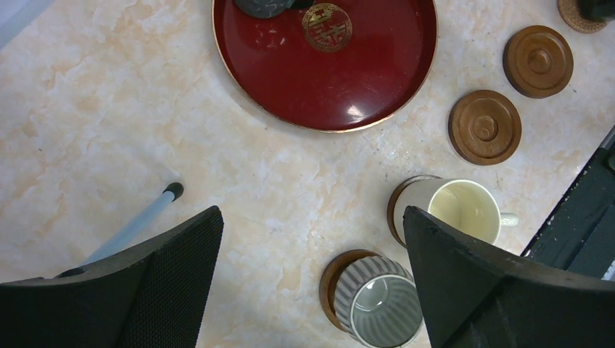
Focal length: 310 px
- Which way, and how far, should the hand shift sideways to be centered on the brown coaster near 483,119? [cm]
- 24.8 cm to the right.
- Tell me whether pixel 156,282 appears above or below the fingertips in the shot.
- Below.
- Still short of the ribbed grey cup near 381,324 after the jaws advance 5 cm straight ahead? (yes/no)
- No.
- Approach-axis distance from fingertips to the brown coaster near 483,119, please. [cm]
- 27.2 cm.
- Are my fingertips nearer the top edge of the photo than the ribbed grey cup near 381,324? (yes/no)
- Yes.
